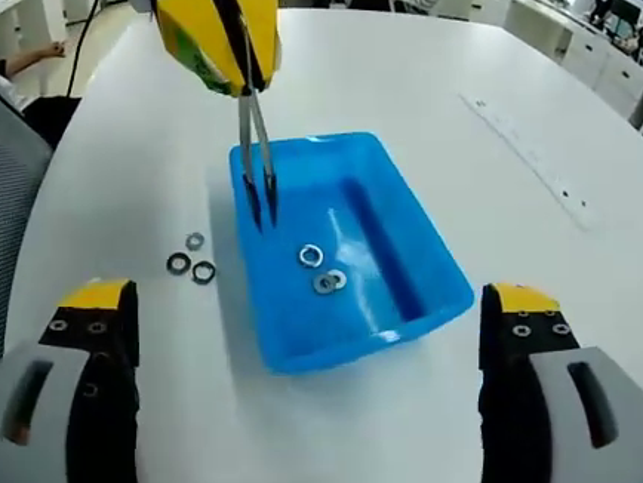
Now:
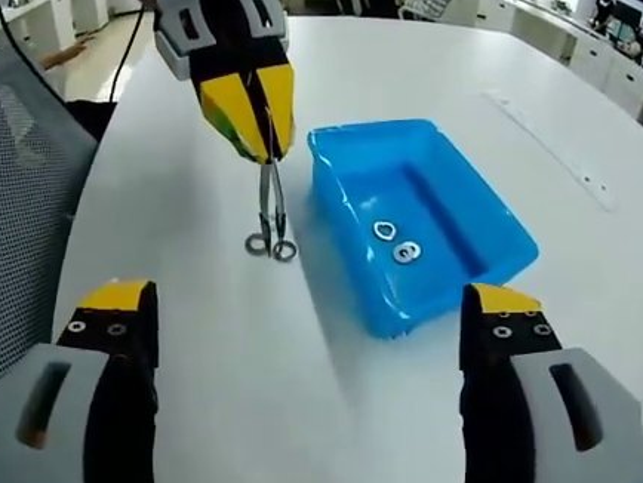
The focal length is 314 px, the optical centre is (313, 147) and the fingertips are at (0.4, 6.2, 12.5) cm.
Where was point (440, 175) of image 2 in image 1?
[381, 196]
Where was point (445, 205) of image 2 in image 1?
[384, 229]
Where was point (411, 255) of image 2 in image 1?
[333, 286]
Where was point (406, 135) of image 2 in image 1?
[347, 149]
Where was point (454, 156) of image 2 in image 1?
[394, 176]
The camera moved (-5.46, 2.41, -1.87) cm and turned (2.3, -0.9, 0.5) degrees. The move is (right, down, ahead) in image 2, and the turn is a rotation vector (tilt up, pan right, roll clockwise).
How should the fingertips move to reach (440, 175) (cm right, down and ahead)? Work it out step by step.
In image 1: (381, 196)
Lens distortion: too large to triangulate
Depth: about 26.7 cm
Right of the camera: about 11.5 cm
Down from the camera: about 2.5 cm
Offset = (right, down, depth) - fingertips = (11.5, 2.5, 26.7) - (0.4, 6.2, 12.5) = (11.1, -3.7, 14.2) cm
Between the fingers? no
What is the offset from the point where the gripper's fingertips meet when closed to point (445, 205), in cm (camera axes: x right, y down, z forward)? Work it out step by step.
In image 1: (384, 229)
Lens distortion: too large to triangulate
Depth: about 25.8 cm
Right of the camera: about 11.7 cm
Down from the camera: about 5.1 cm
Offset = (right, down, depth) - fingertips = (11.7, 5.1, 25.8) - (0.4, 6.2, 12.5) = (11.3, -1.1, 13.3) cm
Between the fingers? no
